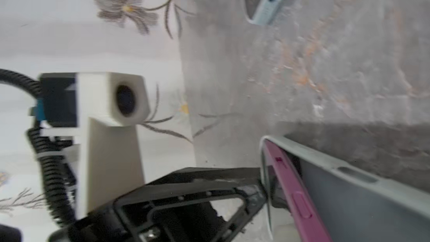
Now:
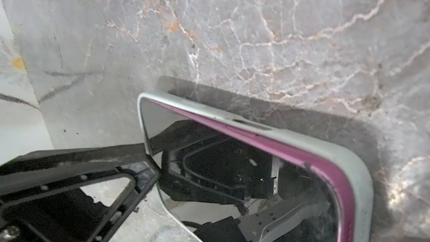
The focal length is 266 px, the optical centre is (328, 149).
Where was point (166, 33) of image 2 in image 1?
[296, 86]
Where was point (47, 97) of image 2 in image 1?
[198, 134]
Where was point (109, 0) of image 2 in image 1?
[252, 60]
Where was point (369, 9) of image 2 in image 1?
out of view
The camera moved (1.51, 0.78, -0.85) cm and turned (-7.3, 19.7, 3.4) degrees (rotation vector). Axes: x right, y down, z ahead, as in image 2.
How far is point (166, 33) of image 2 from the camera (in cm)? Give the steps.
In image 1: (296, 86)
Lens distortion: small, but non-square pixels can throw off triangulation
Depth by eye ~ 13.9 cm
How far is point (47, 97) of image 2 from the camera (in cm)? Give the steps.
In image 1: (198, 134)
Lens distortion: small
Without the rotation = (198, 134) rotated by (7.3, -19.7, -3.4) degrees = (49, 103)
Disparity in y = 103 - 97 = 6 px, too small to triangulate
Depth by eye ~ 38.2 cm
